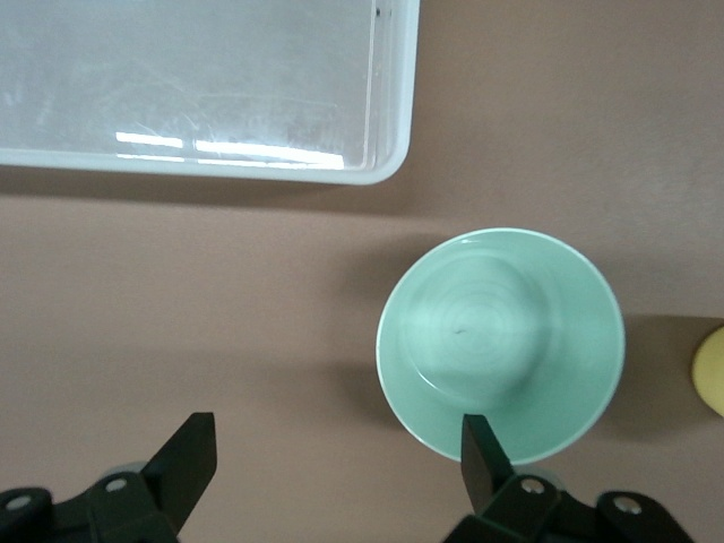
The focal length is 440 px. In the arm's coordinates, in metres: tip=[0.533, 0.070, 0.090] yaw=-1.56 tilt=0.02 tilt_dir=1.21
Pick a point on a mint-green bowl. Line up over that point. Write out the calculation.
Mint-green bowl: at (501, 328)
Going straight down, the gripper lands at: (351, 370)
Gap right in the picture ~ 0.088 m
Gap up in the picture ~ 0.023 m
Picture right, in the arm's axes = (cos(yaw), sin(yaw)) = (cos(-1.56), sin(-1.56)) = (0.011, -1.000)
Picture up, in the arm's axes = (-sin(yaw), cos(yaw)) = (1.000, 0.011)
Move = gap right * picture right + gap up * picture up = 0.088 * (0.011, -1.000) + 0.023 * (1.000, 0.011) = (0.024, -0.088) m
New position = tip + move = (0.533, 0.070) + (0.024, -0.088) = (0.557, -0.018) m
Distance to move = sqrt(0.024**2 + (-0.088)**2) = 0.091 m
Lined up already (within 0.02 m)? 0.091 >= 0.02, so no
